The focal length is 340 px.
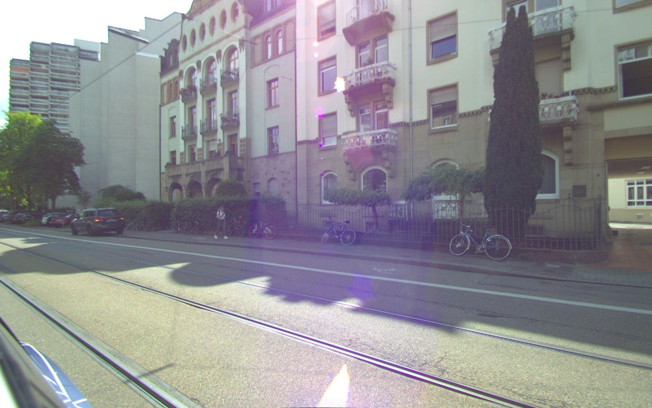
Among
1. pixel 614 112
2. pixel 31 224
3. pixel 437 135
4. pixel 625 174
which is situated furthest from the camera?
pixel 31 224

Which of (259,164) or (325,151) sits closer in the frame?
(325,151)

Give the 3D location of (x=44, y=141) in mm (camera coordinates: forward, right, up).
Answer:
(40009, -32674, 7029)

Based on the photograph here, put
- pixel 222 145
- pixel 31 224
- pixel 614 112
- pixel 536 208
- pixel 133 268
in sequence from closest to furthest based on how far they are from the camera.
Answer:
pixel 133 268 < pixel 536 208 < pixel 614 112 < pixel 222 145 < pixel 31 224

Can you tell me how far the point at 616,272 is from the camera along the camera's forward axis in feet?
25.5

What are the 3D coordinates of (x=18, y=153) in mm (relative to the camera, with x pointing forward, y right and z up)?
(48012, -42908, 6813)

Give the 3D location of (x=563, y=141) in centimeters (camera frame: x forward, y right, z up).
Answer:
(1351, 967, 236)

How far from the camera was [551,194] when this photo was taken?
547 inches

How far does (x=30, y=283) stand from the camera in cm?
708

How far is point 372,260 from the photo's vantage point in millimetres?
10126

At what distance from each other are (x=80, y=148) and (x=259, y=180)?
3304 cm

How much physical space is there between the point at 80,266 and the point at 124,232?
53.6 feet

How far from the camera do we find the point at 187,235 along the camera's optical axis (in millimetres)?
20102

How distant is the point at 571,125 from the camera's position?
12650 mm

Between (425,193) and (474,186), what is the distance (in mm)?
1599

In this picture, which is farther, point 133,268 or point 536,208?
point 536,208

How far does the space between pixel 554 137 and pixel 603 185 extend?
8.12 feet

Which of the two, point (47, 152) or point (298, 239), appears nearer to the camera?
point (298, 239)

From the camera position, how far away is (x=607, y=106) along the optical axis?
1271 cm

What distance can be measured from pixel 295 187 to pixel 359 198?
30.1 feet

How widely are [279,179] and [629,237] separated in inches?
760

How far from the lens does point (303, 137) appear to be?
74.1 ft

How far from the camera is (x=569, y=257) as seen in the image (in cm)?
875
